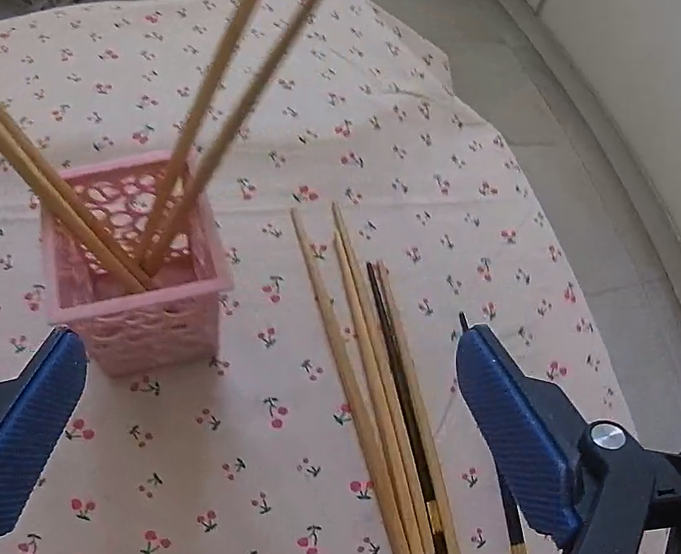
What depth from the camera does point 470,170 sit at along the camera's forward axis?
0.399 m

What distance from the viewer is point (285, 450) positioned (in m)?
0.267

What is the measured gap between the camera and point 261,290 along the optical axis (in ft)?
1.017

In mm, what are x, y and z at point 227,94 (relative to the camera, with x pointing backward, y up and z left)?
(-371, 143, 88)

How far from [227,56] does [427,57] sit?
0.373 meters

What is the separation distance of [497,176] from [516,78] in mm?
650

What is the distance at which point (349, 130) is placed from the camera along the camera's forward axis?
14.74 inches

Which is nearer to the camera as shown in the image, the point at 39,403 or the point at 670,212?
the point at 39,403

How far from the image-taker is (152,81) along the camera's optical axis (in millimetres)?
361

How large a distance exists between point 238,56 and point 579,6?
75.2cm

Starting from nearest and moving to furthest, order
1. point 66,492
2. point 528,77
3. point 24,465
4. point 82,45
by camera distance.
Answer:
point 24,465 < point 66,492 < point 82,45 < point 528,77

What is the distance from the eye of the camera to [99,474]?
235mm

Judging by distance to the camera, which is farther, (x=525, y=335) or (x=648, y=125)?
(x=648, y=125)

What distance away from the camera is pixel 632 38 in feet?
2.267

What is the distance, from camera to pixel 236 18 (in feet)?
0.619

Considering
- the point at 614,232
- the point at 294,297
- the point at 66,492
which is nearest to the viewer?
the point at 66,492

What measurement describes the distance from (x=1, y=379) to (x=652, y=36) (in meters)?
0.939

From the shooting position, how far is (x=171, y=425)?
0.259 meters

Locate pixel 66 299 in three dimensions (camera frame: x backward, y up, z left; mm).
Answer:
(-190, -13, 114)

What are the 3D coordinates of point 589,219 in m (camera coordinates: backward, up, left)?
(-0.775, 0.081, -0.423)

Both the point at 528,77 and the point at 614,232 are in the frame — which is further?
the point at 528,77

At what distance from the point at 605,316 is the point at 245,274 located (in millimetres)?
601

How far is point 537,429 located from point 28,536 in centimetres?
26.0
